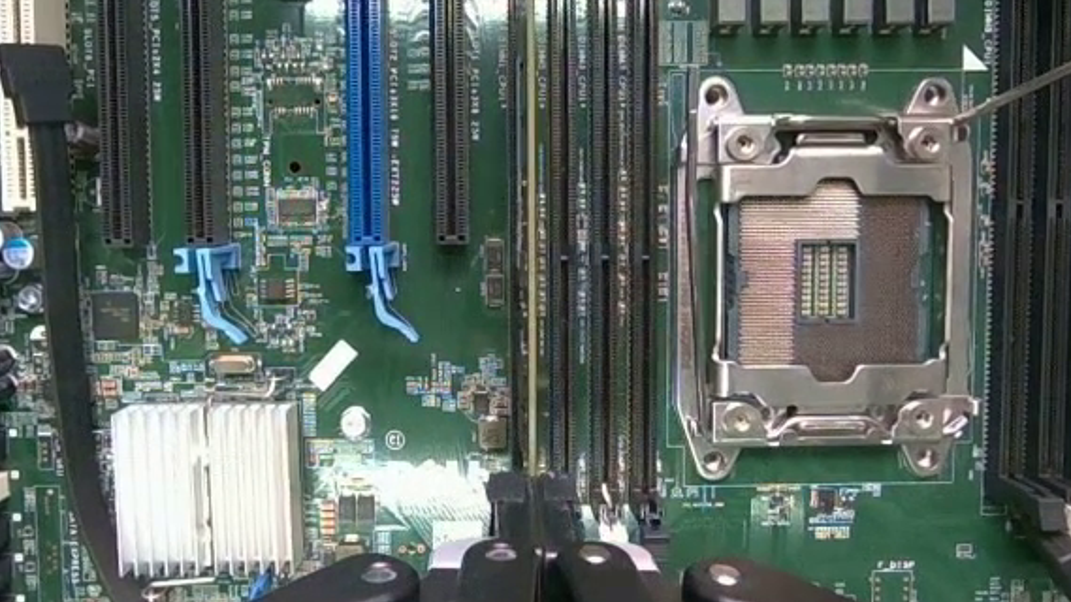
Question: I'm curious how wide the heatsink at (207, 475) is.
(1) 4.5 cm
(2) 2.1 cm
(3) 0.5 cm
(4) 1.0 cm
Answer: (1) 4.5 cm

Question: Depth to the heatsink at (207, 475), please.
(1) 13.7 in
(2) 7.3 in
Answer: (2) 7.3 in

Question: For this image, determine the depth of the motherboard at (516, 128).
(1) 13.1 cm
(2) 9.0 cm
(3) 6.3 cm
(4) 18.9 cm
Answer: (4) 18.9 cm

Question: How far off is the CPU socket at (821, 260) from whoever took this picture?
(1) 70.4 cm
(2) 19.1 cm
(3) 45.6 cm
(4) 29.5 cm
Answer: (2) 19.1 cm

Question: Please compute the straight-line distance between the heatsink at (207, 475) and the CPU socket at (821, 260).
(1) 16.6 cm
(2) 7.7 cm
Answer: (1) 16.6 cm

